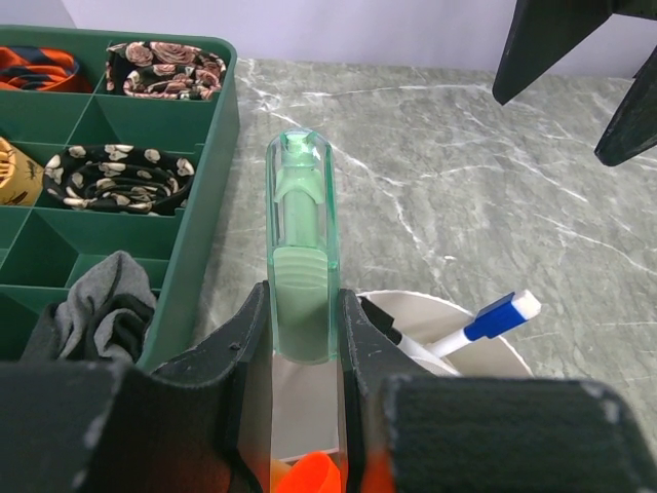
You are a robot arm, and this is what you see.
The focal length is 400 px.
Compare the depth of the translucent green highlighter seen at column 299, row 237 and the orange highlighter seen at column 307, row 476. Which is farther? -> The orange highlighter.
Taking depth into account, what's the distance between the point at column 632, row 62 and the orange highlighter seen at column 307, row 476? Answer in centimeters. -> 61.1 cm.
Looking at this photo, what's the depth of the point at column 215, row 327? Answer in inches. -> 12.1 in.
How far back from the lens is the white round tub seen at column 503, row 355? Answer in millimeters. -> 215 mm.
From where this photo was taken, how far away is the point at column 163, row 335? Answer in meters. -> 0.235 m.
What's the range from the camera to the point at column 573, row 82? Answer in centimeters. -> 47.0 cm.
